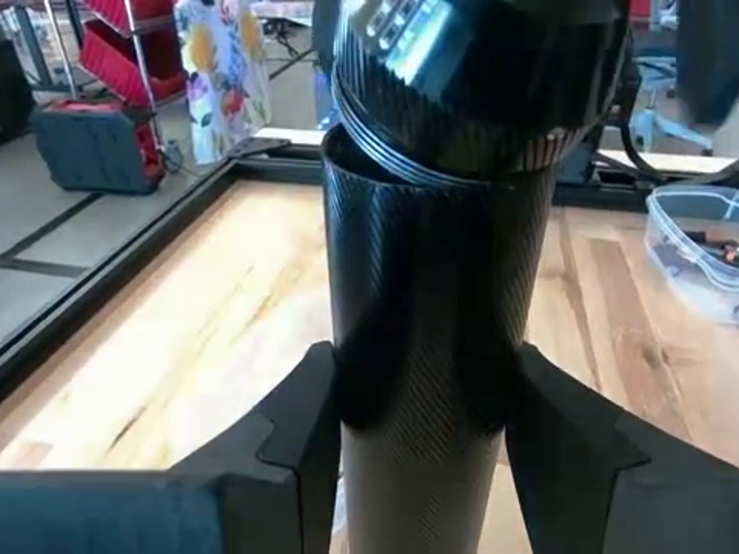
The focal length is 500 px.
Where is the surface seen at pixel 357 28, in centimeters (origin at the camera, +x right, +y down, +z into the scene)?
(-0.2, -3.2, 6.4)

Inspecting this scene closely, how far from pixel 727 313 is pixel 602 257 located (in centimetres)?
9.8

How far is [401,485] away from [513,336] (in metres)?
0.037

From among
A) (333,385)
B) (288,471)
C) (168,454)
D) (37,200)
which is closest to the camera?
(288,471)

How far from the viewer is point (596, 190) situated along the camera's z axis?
482 millimetres

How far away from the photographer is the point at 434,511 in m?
0.099

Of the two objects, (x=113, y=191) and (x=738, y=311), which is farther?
(x=113, y=191)

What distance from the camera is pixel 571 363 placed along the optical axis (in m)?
0.320

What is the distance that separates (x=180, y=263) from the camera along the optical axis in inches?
16.42

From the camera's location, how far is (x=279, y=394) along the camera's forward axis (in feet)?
0.262

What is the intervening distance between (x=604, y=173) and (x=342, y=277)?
489mm

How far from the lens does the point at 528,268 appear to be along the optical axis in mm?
81

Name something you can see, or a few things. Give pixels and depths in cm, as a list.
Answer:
- flashlight (433, 310): 7.7 cm

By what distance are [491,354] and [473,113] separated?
4.1 centimetres

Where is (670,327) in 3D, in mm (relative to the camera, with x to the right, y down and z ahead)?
(210, 35, 345)

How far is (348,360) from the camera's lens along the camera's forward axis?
0.292 feet

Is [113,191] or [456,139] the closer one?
[456,139]

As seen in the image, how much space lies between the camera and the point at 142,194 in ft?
7.540
